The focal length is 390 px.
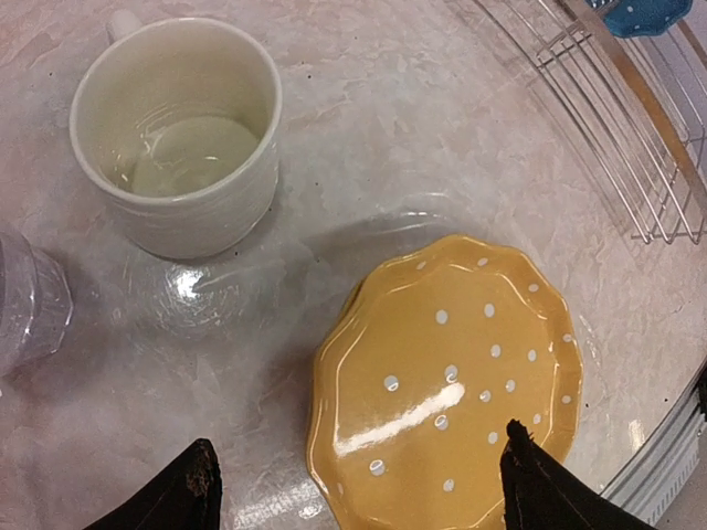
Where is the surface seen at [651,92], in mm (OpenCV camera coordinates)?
(208, -122, 199)

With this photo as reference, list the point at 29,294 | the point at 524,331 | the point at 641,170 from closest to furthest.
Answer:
the point at 29,294 → the point at 524,331 → the point at 641,170

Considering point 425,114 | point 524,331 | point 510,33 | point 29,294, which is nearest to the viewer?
point 29,294

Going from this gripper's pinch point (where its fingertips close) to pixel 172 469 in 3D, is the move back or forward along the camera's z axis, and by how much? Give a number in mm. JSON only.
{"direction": "back", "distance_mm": 20}

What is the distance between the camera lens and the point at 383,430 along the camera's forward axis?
0.617ft

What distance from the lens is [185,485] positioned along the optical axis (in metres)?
0.07

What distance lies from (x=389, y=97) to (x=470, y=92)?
0.08 meters

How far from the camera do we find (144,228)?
14.9 cm

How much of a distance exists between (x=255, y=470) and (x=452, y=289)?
0.499ft

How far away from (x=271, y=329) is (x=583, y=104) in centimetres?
37.5

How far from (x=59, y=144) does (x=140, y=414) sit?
0.17 m

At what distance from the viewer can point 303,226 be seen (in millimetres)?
227

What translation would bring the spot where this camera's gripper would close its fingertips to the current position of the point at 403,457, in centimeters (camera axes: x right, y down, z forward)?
(2.5, 5.2, 9.6)

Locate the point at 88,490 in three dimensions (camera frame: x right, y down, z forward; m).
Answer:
(-0.153, 0.130, 0.162)

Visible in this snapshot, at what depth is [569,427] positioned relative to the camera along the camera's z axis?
0.746 ft

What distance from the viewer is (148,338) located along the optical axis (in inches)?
7.50

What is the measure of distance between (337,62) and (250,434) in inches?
9.84

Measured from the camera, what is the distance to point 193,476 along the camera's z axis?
0.256 ft

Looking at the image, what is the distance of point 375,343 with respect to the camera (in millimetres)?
192

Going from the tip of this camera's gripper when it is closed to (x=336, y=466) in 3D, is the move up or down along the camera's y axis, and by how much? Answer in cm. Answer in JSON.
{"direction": "down", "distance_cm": 4.8}

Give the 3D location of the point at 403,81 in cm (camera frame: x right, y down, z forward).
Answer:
(3.7, -13.8, 26.8)

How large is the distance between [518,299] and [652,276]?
23.1 cm

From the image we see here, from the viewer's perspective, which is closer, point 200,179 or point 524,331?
point 200,179

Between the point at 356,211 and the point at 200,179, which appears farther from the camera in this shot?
the point at 356,211

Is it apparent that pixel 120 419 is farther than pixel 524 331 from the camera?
No

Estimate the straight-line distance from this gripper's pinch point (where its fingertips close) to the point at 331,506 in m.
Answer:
0.09

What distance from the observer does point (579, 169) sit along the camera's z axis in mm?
313
